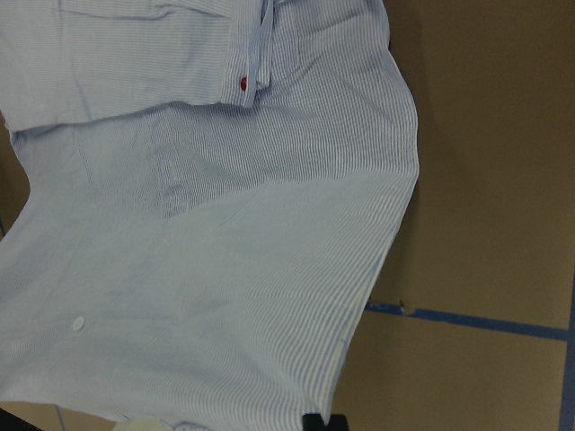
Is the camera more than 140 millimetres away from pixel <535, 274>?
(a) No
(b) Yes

b

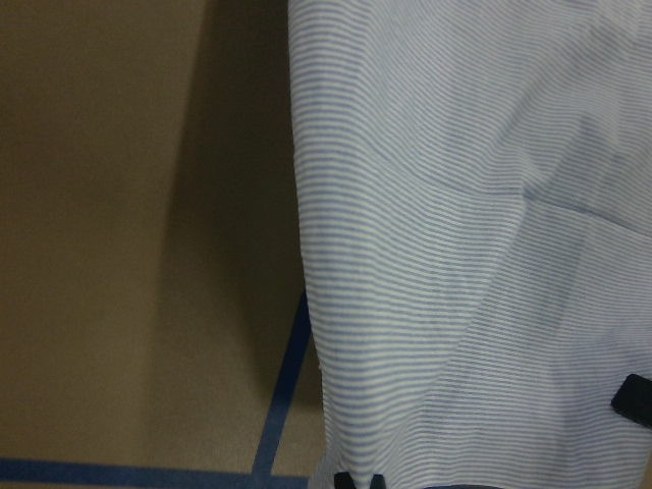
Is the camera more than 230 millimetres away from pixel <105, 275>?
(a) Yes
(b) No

b

